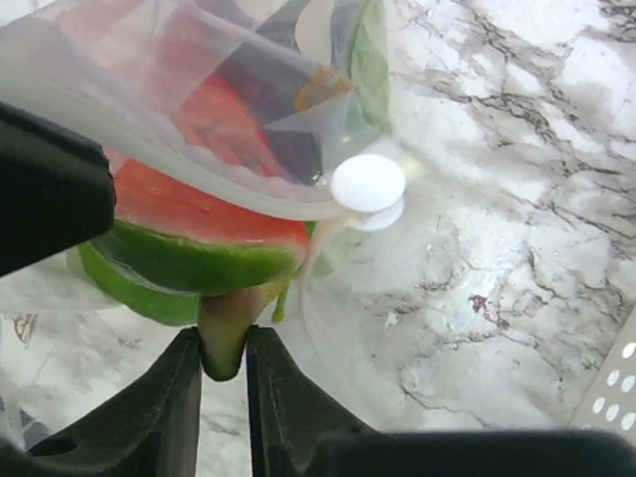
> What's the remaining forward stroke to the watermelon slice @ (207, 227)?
0.009 m
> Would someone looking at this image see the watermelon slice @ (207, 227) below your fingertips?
no
